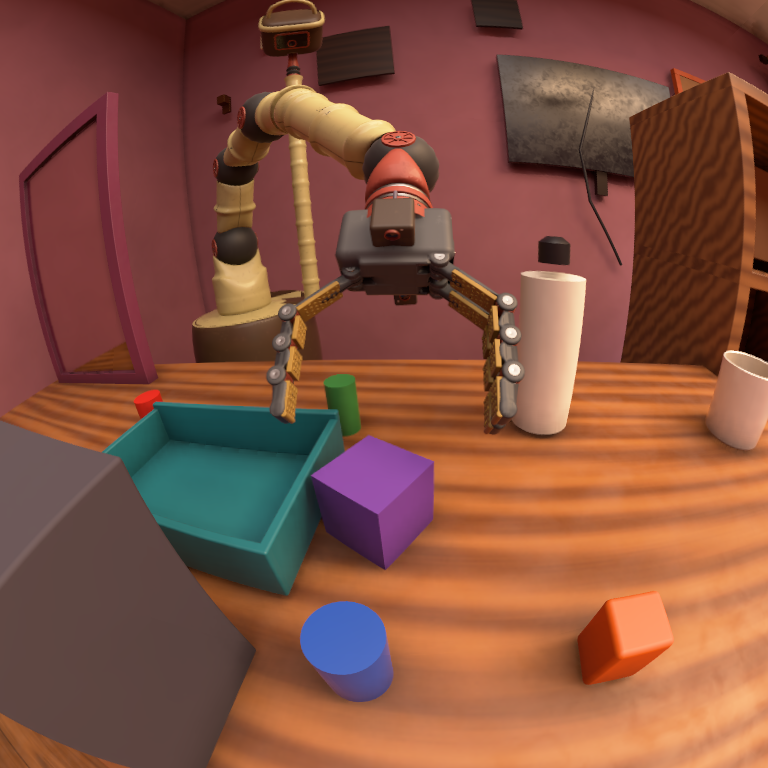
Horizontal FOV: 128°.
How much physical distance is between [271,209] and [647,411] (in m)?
1.831

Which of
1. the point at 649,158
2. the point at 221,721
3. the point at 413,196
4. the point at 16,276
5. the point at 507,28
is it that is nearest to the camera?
the point at 221,721

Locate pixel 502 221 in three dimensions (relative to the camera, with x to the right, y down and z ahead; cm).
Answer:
(56.4, -77.3, 145.1)

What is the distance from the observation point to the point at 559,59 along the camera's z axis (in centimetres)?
99.1

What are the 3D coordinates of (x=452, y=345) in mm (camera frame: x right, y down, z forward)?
(358, -201, 1772)

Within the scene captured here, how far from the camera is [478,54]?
1.073m

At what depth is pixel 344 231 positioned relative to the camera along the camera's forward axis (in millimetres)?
254

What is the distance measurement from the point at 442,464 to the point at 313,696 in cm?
23.0

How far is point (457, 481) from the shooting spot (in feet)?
0.967

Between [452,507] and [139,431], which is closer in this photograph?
[452,507]

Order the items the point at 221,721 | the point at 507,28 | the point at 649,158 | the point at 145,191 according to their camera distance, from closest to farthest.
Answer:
the point at 221,721, the point at 649,158, the point at 507,28, the point at 145,191

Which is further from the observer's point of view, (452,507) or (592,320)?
(592,320)

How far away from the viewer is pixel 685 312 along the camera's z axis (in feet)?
1.656

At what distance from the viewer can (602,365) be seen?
19.32 inches

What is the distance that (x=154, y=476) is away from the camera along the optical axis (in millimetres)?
299

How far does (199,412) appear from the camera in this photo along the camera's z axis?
0.331 m

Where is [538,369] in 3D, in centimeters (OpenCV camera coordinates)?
(15.0, -1.4, 31.1)

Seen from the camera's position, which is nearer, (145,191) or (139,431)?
(139,431)

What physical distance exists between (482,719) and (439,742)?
0.084ft

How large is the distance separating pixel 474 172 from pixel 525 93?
0.493m

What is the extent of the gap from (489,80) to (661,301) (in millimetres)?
1370

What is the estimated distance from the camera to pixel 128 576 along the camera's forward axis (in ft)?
0.279

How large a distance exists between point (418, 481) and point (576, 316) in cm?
21.0
